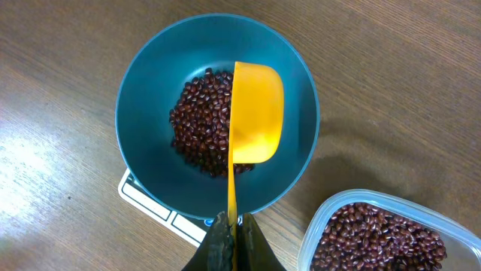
approach-axis distance from the gripper tips to the bowl seen at (151, 83): 16 cm.
planar TCP move to the bowl seen at (151, 83): 8 cm to the left, then 2 cm up.
